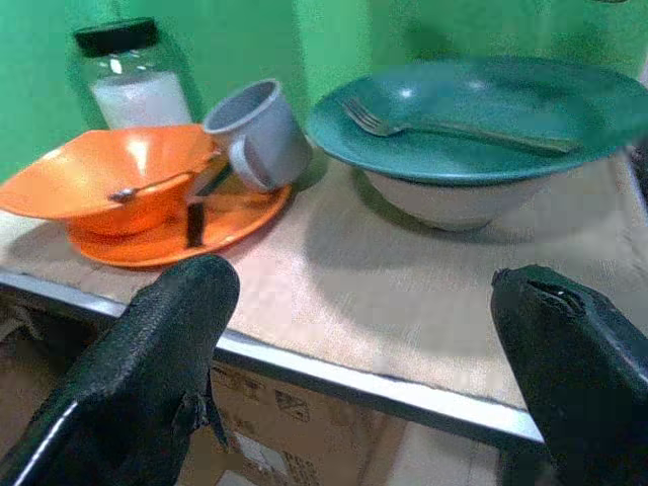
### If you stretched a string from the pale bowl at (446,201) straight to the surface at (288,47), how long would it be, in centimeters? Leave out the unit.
29.2

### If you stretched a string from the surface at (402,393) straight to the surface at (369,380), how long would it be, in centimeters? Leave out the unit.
1.8

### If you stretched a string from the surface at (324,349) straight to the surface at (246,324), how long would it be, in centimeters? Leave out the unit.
5.4

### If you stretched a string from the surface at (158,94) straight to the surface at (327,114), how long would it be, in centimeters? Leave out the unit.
25.9

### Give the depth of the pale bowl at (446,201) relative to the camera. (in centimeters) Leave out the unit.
24.2

